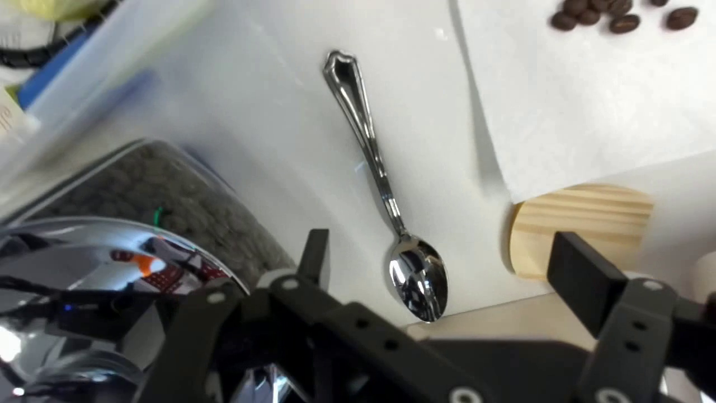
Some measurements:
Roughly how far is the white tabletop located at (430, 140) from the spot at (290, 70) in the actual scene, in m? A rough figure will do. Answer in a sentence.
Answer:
The distance of the white tabletop located at (430, 140) from the spot at (290, 70) is about 0.09 meters.
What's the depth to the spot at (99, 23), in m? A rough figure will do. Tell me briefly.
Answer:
The spot at (99, 23) is at a depth of 0.21 meters.
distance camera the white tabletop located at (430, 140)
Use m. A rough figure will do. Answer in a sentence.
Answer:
The distance between the camera and the white tabletop located at (430, 140) comes out to 0.23 meters.
